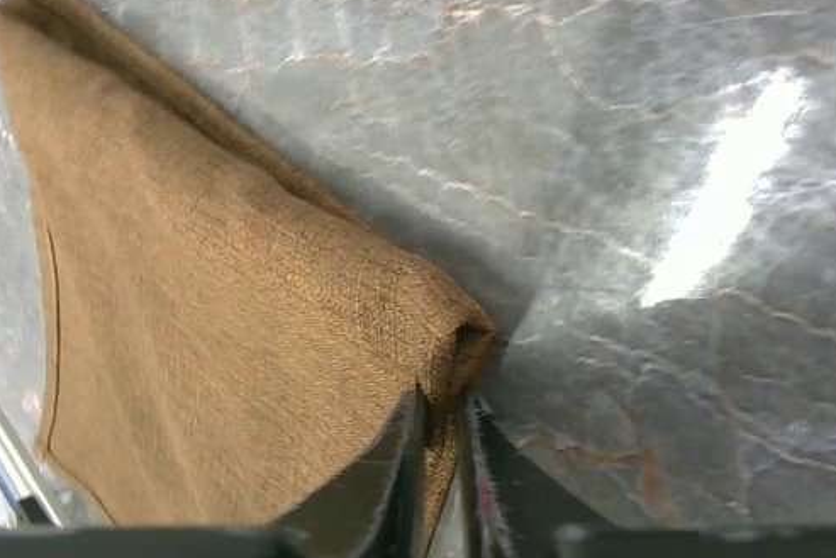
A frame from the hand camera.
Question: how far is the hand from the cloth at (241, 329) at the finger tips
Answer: 8.6 cm from the fingertips.

